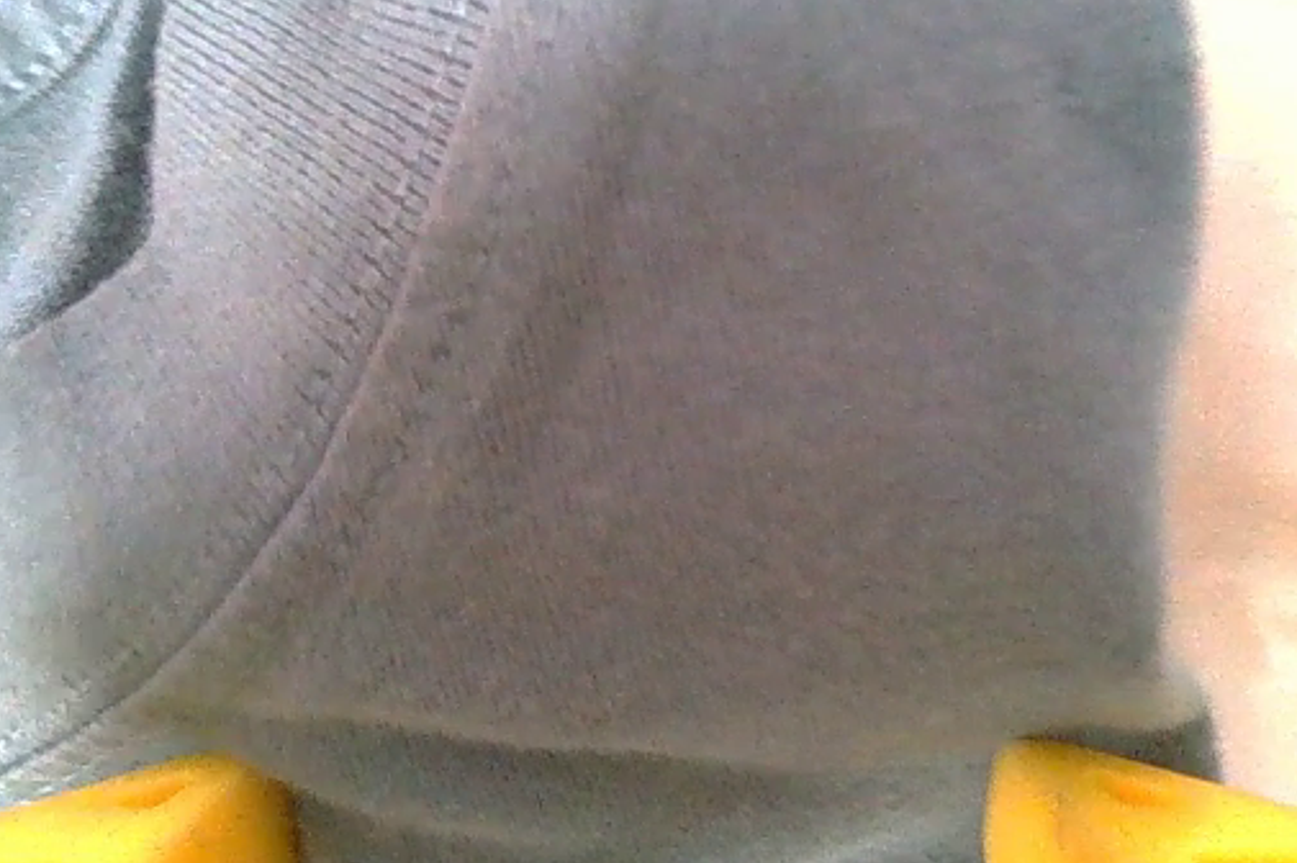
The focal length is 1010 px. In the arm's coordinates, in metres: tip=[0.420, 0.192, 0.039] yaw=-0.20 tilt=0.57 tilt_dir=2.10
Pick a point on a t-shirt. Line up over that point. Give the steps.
T-shirt: at (502, 299)
Spot straight below the gripper: (644, 793)
Offset right in the image ≈ -0.008 m
Offset up in the image ≈ 0.045 m
Image right, in the arm's axes = (cos(yaw), sin(yaw)) = (cos(-0.20), sin(-0.20)) = (0.980, -0.199)
Image up, in the arm's axes = (-sin(yaw), cos(yaw)) = (0.199, 0.980)
Move = offset right × image right + offset up × image up = -0.008 × (0.980, -0.199) + 0.045 × (0.199, 0.980) = (0.001, 0.046) m
New position = tip + move = (0.420, 0.192) + (0.001, 0.046) = (0.421, 0.238) m
Length of the move = √(0.001² + 0.046²) = 0.046 m
Lined up already (within 0.02 m)? 0.046 ≥ 0.02, so no
